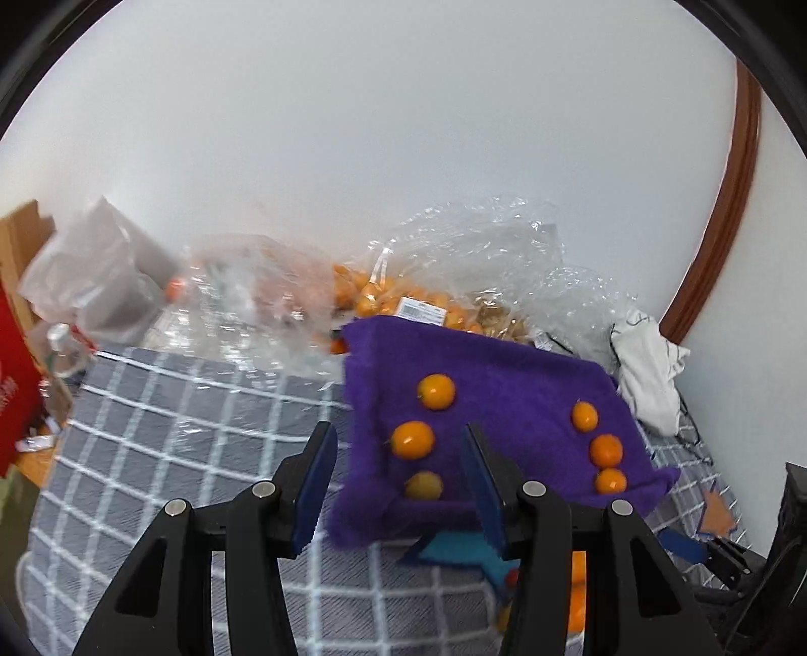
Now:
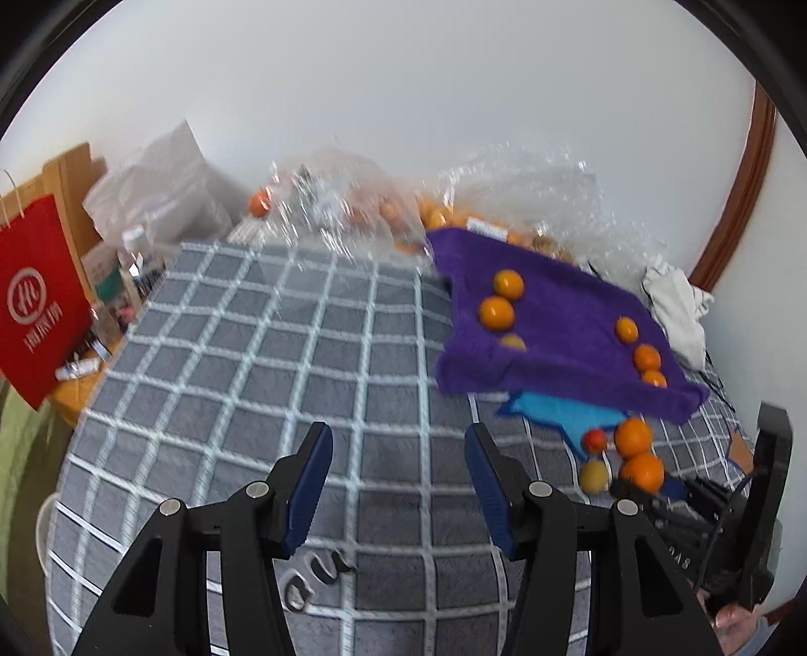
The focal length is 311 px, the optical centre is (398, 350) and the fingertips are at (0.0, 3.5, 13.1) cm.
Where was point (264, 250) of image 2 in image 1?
[169, 362]
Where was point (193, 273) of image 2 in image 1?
[105, 390]
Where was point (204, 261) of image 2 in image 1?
[115, 374]
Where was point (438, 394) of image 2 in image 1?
[332, 550]
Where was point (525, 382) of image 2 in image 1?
[441, 518]
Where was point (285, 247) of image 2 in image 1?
[189, 359]
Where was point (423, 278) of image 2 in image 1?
[334, 392]
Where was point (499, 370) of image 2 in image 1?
[403, 522]
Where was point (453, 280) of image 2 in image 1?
[362, 403]
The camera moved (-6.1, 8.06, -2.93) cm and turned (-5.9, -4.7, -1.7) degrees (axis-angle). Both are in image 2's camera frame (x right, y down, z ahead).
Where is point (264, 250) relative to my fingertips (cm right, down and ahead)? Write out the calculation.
Same point in image 1: (169, 362)
Lens distortion: too large to triangulate
Depth by eye ≈ 27.7 cm
Right of the camera ≈ -13.4 cm
Down from the camera ≈ -10.0 cm
Offset = (right, down, depth) - fingertips = (-13.4, -10.0, 27.7) - (0.0, 3.5, 13.1) = (-13.4, -13.5, 14.6) cm
Between the fingers? no
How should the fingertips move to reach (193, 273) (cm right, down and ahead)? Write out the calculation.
Same point in image 1: (105, 390)
Lens distortion: too large to triangulate
Depth by eye ≈ 24.5 cm
Right of the camera ≈ -19.7 cm
Down from the camera ≈ -7.4 cm
Offset = (right, down, depth) - fingertips = (-19.7, -7.4, 24.5) - (0.0, 3.5, 13.1) = (-19.7, -10.9, 11.4) cm
Between the fingers? no
